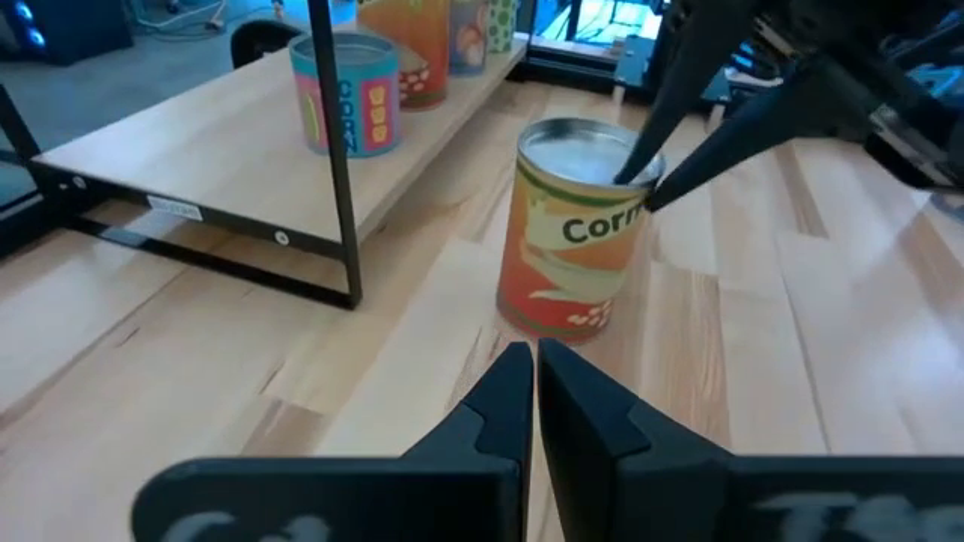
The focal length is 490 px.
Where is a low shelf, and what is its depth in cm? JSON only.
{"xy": [179, 158], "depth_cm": 28.5}
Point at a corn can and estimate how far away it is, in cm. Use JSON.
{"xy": [580, 226], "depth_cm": 21.1}
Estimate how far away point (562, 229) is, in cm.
21.4
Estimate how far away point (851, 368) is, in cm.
26.4
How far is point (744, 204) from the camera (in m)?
0.389
